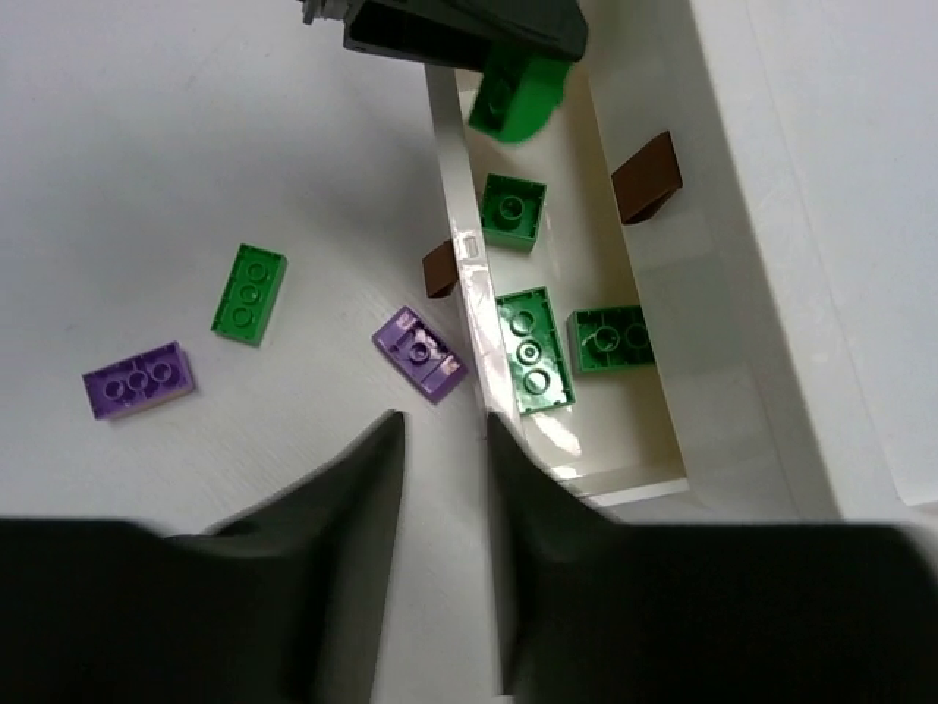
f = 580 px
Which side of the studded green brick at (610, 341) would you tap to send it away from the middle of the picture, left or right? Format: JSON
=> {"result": "left"}
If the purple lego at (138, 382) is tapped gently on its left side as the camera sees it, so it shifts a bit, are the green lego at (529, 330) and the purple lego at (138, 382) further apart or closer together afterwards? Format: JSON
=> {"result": "closer together"}
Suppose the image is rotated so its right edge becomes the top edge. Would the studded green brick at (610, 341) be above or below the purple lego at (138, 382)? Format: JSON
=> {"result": "above"}
